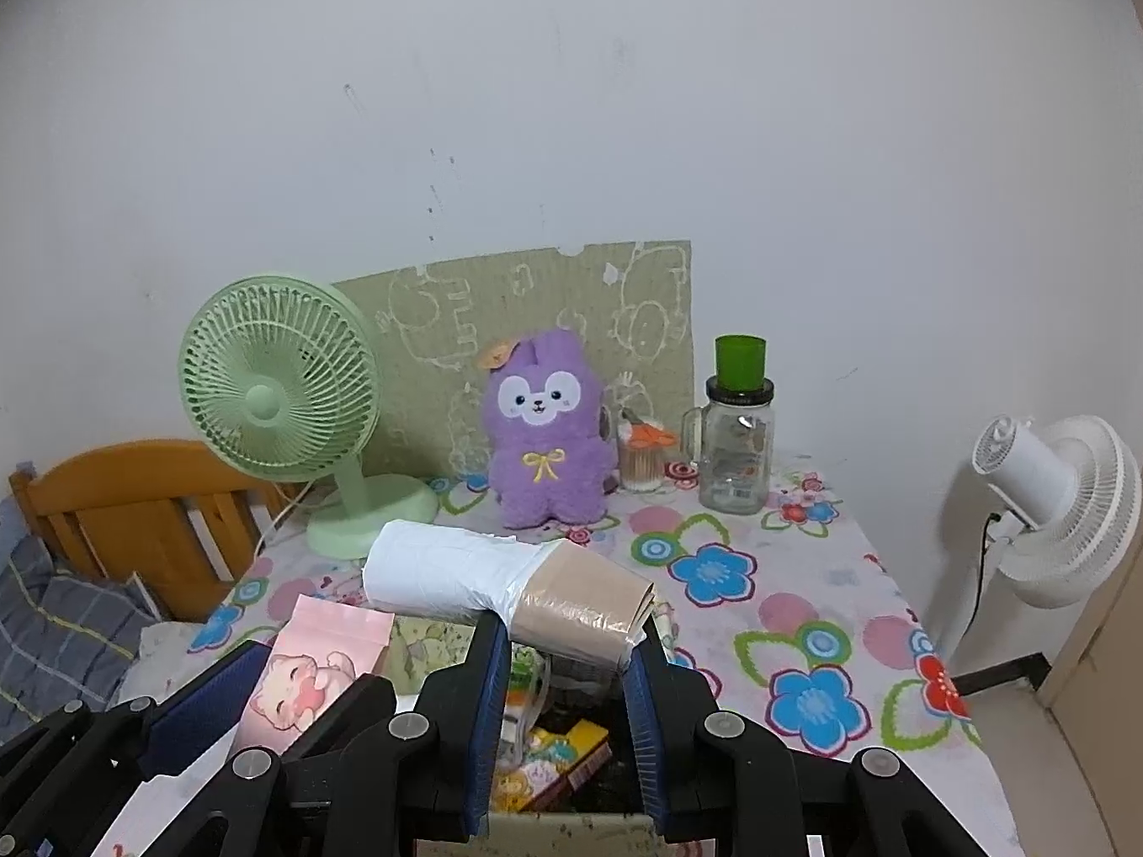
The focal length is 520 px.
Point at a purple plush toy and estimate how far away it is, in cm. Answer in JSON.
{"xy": [551, 464], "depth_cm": 53.8}
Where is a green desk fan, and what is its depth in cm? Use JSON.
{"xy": [280, 388], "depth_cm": 40.5}
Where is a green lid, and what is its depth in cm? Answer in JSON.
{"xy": [738, 350], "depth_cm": 46.9}
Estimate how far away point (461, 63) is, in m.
0.431
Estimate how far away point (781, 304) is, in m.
0.565
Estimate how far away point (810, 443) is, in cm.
65.1
